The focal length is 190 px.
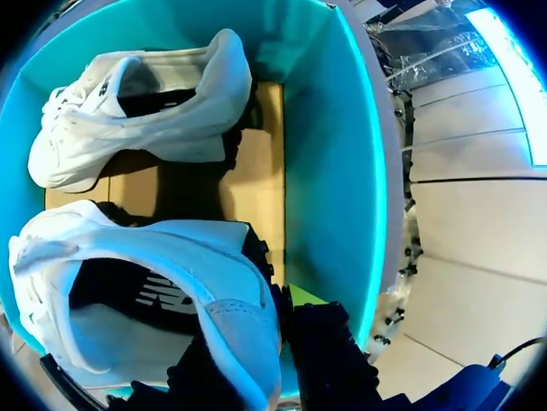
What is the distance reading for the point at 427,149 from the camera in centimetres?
109.2

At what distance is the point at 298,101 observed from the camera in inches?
7.05

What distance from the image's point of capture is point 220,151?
18.1 cm

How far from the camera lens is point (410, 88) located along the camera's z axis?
4.122 ft

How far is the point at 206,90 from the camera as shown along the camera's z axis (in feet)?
0.313

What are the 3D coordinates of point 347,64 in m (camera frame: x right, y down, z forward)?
(0.051, -0.098, 0.098)

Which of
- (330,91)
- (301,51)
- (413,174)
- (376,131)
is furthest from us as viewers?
(413,174)

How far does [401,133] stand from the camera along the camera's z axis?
4.493 ft

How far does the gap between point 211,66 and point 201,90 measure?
0.017m

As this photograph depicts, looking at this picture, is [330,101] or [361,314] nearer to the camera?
[361,314]

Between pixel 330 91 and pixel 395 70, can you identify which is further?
pixel 395 70

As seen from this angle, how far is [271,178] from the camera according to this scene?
0.704ft

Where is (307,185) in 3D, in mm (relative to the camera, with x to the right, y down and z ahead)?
(30, -18, 169)

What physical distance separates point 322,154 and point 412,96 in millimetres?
2087

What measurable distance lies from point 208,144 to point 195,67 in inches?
3.00

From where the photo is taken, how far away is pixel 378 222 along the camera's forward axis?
91 millimetres

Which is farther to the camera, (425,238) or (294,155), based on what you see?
(425,238)

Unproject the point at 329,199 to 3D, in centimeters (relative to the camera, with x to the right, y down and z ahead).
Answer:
(4.0, -0.5, 13.5)

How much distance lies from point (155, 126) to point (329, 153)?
0.409ft

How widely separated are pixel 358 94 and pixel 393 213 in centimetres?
26.1

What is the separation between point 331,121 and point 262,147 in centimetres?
10.2

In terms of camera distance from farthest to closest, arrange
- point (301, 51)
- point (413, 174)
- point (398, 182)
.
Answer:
point (413, 174), point (398, 182), point (301, 51)

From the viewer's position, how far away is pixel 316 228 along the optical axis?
15.2 cm
